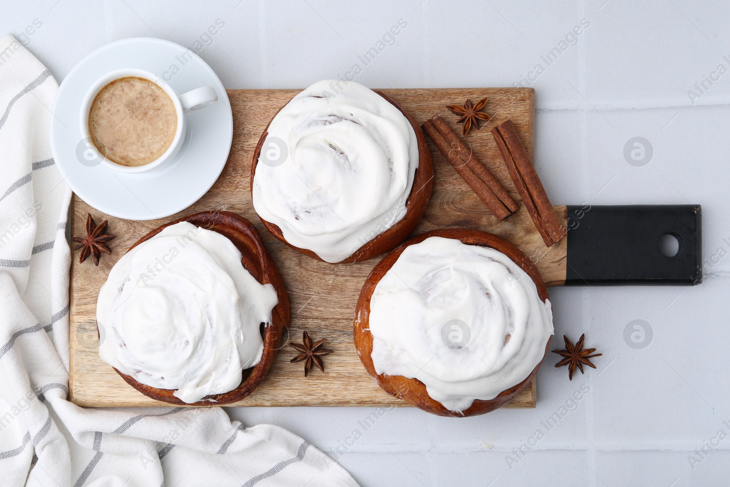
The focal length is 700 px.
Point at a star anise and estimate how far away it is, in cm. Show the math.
Position in the image: (93, 241)
Endpoints: (80, 263), (104, 220)
Size in the image = √((104 − 80)² + (263 − 220)²) = 49 px
True size ≈ 3.2 cm
Distance = focal length × true size / size in the image = 700 × 3.2 / 49 = 45.7 cm
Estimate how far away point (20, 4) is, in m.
0.496
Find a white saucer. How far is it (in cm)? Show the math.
Position in the image: (173, 175)
Endpoints: (125, 217), (164, 41)
Size in the image = √((164 − 125)² + (217 − 41)²) = 180 px
True size ≈ 11.5 cm
Distance = focal length × true size / size in the image = 700 × 11.5 / 180 = 44.7 cm
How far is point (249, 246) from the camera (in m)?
0.445
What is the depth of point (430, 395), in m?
0.411
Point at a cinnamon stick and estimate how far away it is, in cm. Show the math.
Position in the image: (528, 184)
Endpoints: (500, 124), (555, 242)
Size in the image = √((555 − 500)² + (242 − 124)²) = 130 px
True size ≈ 8.4 cm
Distance = focal length × true size / size in the image = 700 × 8.4 / 130 = 45.2 cm
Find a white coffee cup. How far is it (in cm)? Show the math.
Position in the image: (179, 106)
Endpoints: (83, 139), (216, 94)
Size in the image = √((216 − 83)² + (139 − 94)²) = 140 px
True size ≈ 8.5 cm
Distance = focal length × true size / size in the image = 700 × 8.5 / 140 = 42.5 cm
